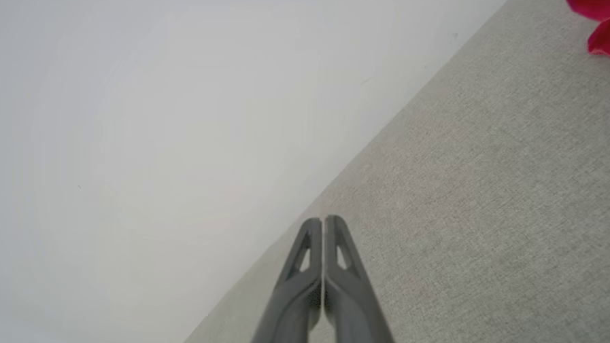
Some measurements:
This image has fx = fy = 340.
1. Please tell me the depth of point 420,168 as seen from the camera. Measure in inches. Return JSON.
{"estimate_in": 11.8}
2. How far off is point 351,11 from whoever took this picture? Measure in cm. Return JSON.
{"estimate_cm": 51.3}
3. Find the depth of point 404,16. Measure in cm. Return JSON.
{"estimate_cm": 51.9}
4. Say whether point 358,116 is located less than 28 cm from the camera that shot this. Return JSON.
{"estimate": false}
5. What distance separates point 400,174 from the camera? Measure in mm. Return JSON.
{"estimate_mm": 322}
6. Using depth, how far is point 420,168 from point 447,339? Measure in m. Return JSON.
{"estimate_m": 0.149}
